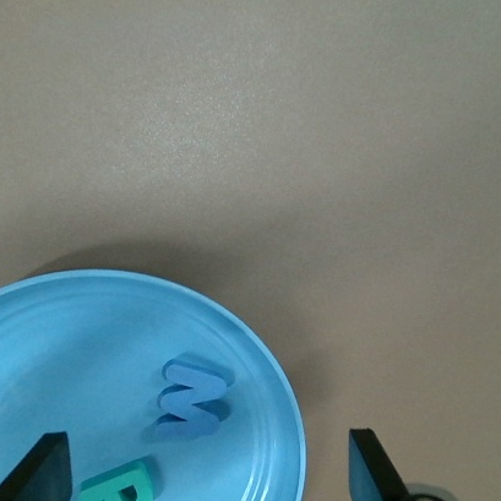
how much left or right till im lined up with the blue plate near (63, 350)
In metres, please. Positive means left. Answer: 0.074
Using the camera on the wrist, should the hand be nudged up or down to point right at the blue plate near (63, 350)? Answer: up
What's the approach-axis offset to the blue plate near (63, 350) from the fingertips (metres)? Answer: 0.065
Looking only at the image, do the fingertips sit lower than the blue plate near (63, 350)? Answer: yes
